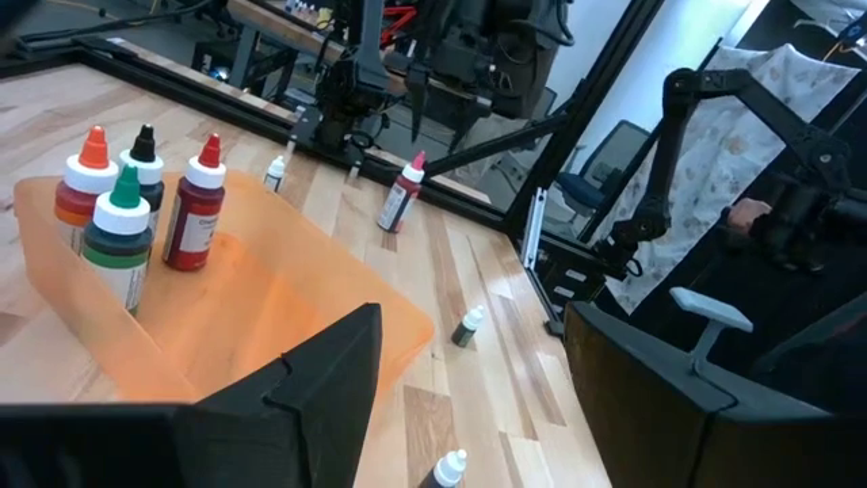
Question: Turn this photo upside down. Is the orange-topped bottle at pixel (91, 170) then to the right or left of the gripper?
A: left B: right
Answer: B: right

Question: Which answer, left or right, is the mistaken side of the gripper where the orange-topped bottle at pixel (91, 170) sits in the camera view?
A: left B: right
Answer: B: right

Question: Sliding the camera sideways to get the cap at pixel (122, 214) out of the shot quickest, which way should it move, left or right?
A: left B: right
Answer: B: right

Question: If the gripper visits the cap at pixel (122, 214) and then comes home, is the homeward part of the trip rightward as seen from the wrist camera?
A: yes B: no
Answer: A: yes

